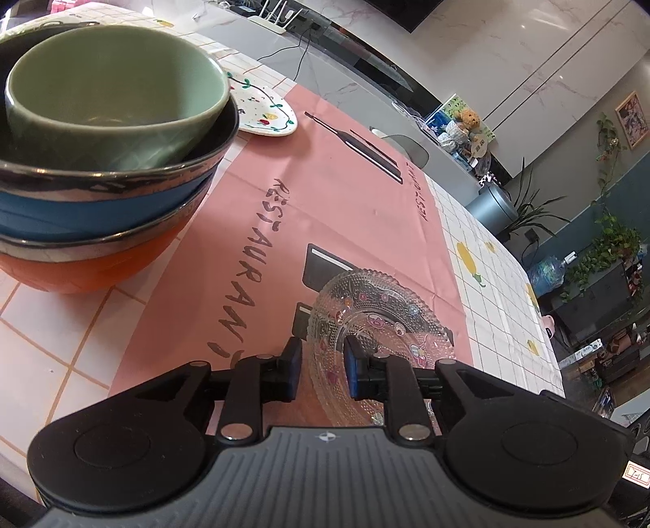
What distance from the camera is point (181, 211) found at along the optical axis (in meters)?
0.093

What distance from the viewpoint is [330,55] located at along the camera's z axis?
1274 millimetres

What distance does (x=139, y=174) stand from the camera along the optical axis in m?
0.060

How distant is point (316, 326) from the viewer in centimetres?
18.2

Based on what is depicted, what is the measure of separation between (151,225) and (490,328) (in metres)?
0.389

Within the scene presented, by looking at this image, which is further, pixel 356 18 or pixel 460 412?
pixel 356 18

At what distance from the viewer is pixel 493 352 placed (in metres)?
0.320

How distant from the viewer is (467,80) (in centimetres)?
131.0

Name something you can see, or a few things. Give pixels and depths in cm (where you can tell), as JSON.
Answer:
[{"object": "blue bowl", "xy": [101, 207], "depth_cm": 6.0}, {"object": "clear glass plate", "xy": [377, 321]}, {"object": "orange bowl", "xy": [89, 268], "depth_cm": 7.4}, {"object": "green bowl", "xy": [114, 97], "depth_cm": 10.4}, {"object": "pink mat", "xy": [325, 195], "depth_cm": 28.0}]

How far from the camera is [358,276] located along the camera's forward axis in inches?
8.70

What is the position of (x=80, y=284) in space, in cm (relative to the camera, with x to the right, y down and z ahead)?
(-8.4, 0.5, 7.9)

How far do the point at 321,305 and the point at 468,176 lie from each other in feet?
5.405

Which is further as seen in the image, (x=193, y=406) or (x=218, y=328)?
(x=218, y=328)

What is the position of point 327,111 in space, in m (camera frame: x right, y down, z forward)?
(0.002, -0.248, 0.424)

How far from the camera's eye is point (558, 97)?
48.10 inches

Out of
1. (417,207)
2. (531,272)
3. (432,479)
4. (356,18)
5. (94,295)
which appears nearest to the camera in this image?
(432,479)

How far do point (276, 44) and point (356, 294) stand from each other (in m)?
1.404

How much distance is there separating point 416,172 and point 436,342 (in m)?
0.374
